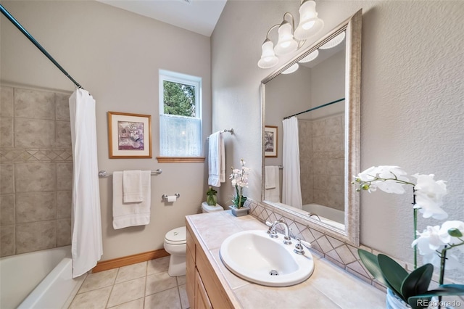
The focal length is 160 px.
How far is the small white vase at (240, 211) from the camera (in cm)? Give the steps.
Edges: (229, 207), (249, 209)
Real size ≈ 17.0 cm
Apparent size = √((249 − 229)² + (209 − 207)²) = 20 px
Distance from the camera = focal length × real size ÷ apparent size = 160 × 17.0 ÷ 20 = 136.0 cm
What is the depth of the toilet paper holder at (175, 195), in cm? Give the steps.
Edges: (161, 197), (179, 196)
Real size ≈ 23.1 cm
Apparent size = √((179 − 161)² + (197 − 196)²) = 18 px
Distance from the camera = focal length × real size ÷ apparent size = 160 × 23.1 ÷ 18 = 205.3 cm
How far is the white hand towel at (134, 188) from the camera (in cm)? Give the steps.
Edges: (131, 170), (133, 203)
Real size ≈ 36.5 cm
Apparent size = √((133 − 131)² + (203 − 170)²) = 33 px
Distance from the camera = focal length × real size ÷ apparent size = 160 × 36.5 ÷ 33 = 177.0 cm
